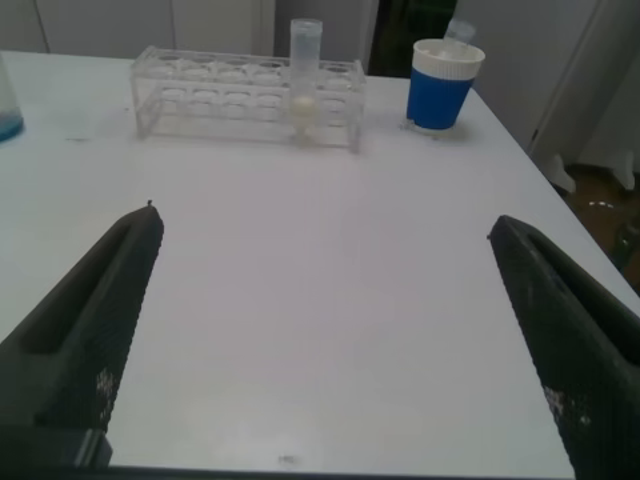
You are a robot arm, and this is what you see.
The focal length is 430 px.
**What is the depth value of the rack at column 247, row 94? Answer in a sentence.**
Seen from the camera, the rack at column 247, row 94 lies at a depth of 46.5 cm.

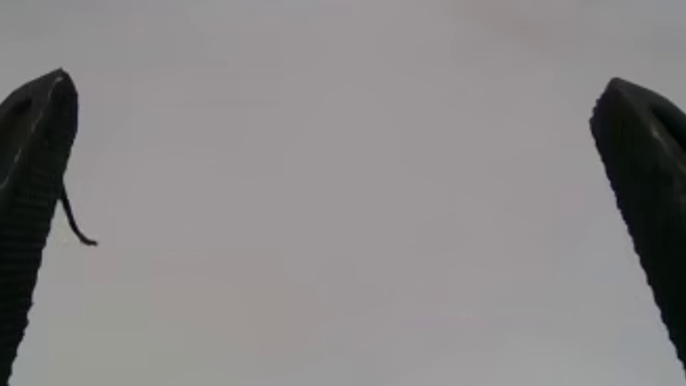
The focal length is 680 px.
**What is the depth value of pixel column 162, row 141? Answer in a sentence.**
Seen from the camera, pixel column 162, row 141 lies at a depth of 33.3 cm.

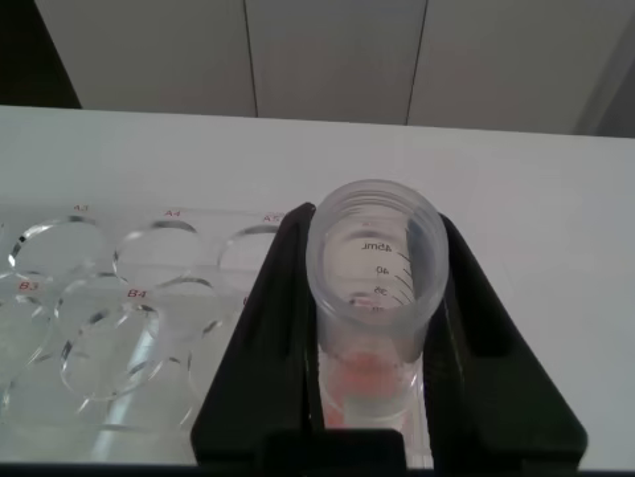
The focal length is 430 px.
**What is the depth value of pixel column 123, row 331? Answer in a sentence.**
Seen from the camera, pixel column 123, row 331 lies at a depth of 20.1 cm.

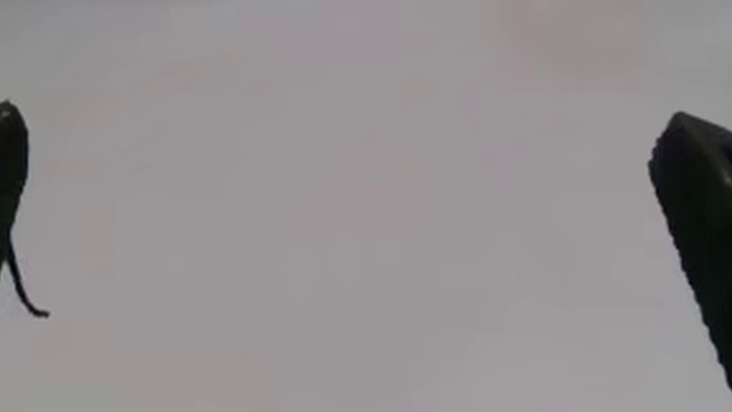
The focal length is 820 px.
**What is the depth value of pixel column 318, row 357? Answer in a sentence.**
Seen from the camera, pixel column 318, row 357 lies at a depth of 27.4 cm.

